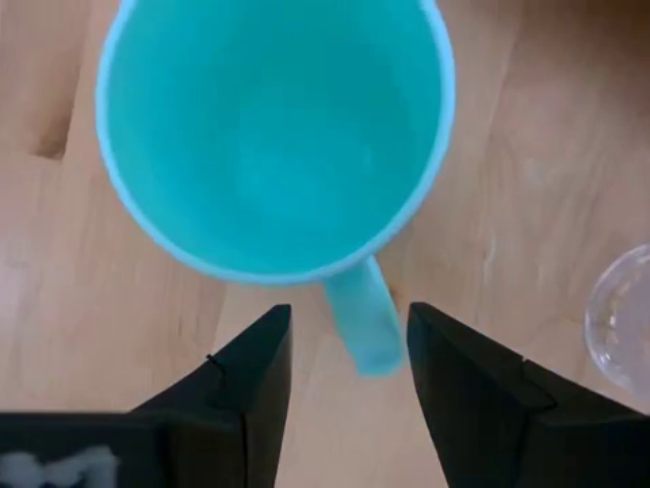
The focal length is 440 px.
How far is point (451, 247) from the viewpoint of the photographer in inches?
7.19

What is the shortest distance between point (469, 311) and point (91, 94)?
0.638 ft

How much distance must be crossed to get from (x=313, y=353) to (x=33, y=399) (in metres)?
0.145

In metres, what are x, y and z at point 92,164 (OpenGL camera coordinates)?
(-0.109, 0.037, -0.199)

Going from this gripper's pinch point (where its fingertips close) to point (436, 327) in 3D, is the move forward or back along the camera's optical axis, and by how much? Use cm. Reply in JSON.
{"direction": "back", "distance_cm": 2.1}

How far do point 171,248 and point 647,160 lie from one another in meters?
0.178

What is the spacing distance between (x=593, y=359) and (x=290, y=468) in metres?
0.137

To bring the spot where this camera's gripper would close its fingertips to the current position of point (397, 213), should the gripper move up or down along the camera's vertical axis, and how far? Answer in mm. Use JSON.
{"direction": "up", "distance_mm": 26}

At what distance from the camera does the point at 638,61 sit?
17.1cm

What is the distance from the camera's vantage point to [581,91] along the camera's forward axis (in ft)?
0.571

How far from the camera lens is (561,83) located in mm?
175

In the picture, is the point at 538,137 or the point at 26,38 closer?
the point at 538,137

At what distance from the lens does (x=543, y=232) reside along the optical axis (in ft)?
0.585

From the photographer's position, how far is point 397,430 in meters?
0.190

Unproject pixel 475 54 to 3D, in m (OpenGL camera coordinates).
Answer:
(0.060, 0.076, -0.178)

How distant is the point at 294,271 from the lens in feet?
0.336

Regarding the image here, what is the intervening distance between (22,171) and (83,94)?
1.92 inches

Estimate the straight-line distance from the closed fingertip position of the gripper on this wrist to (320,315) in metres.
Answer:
0.083

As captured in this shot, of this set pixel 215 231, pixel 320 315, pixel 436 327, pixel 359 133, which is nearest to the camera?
pixel 436 327

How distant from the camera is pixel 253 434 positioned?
2.47 inches

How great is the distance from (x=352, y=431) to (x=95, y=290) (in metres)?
0.136

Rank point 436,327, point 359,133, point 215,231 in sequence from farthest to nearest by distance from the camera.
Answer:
point 359,133 > point 215,231 > point 436,327

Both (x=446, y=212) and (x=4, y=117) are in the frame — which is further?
(x=4, y=117)

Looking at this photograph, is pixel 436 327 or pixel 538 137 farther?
pixel 538 137

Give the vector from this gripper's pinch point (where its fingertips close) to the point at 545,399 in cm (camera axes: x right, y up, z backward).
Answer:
(2.4, -0.2, 4.8)

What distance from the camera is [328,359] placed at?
0.192m

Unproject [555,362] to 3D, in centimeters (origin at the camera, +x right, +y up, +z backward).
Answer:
(9.4, -4.8, -18.0)
